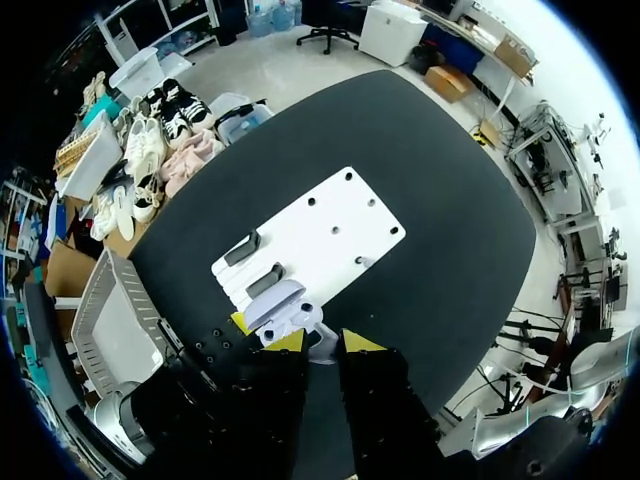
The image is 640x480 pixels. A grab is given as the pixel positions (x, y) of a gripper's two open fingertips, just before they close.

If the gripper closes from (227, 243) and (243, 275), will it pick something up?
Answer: Yes

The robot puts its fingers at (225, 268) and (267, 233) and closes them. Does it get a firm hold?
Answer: Yes

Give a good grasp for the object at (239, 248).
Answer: [[239, 240], [254, 261]]

